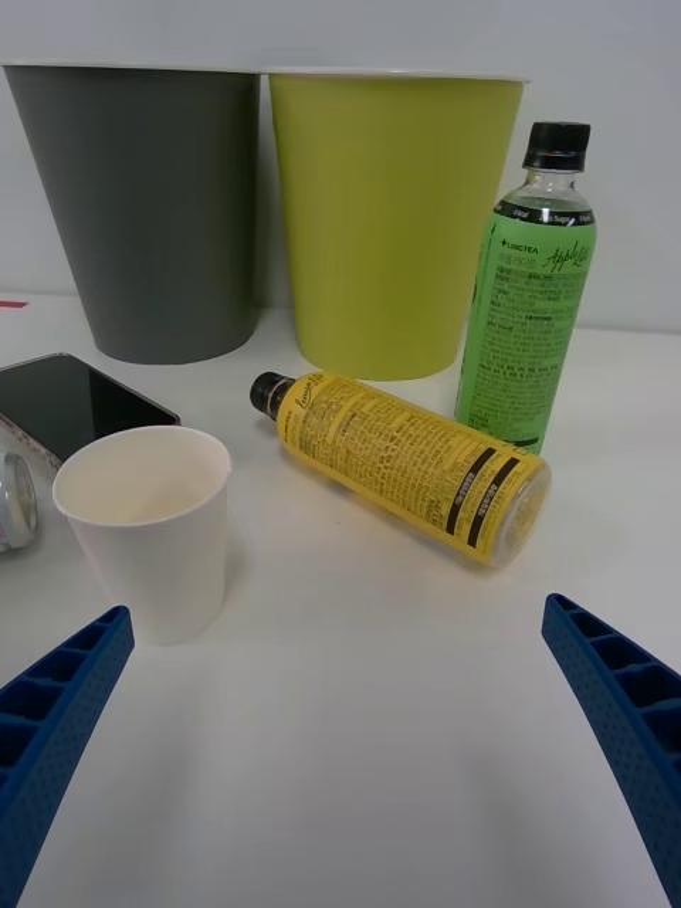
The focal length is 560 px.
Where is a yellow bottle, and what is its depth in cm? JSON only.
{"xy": [485, 500], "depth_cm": 27.3}
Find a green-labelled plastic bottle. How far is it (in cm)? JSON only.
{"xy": [535, 257], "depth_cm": 29.9}
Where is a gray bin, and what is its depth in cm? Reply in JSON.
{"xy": [152, 206], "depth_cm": 42.6}
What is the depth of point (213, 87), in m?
0.394
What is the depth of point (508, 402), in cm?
34.8
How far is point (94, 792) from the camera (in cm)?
20.4
